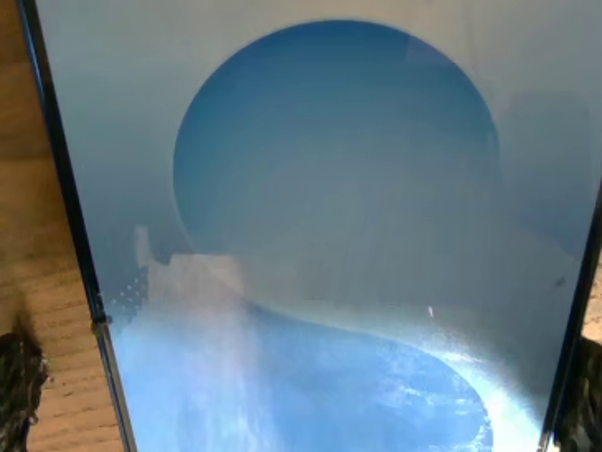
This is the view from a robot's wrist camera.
Q1. From the wrist camera's point of view, how high or low is the phone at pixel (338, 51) relative to the gripper's aim?
A1. up by 5.6 centimeters

